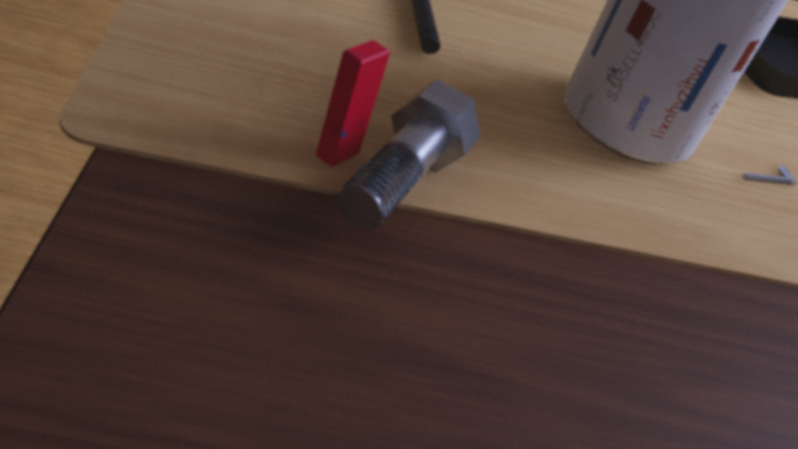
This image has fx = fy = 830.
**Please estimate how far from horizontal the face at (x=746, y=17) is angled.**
approx. 90°

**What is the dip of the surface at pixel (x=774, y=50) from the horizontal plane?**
approx. 0°

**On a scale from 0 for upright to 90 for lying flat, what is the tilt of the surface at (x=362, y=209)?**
approx. 0°

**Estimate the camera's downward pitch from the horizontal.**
approx. 42°

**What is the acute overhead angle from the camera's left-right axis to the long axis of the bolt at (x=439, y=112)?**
approx. 63°

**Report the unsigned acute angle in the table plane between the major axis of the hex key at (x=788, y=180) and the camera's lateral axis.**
approx. 10°

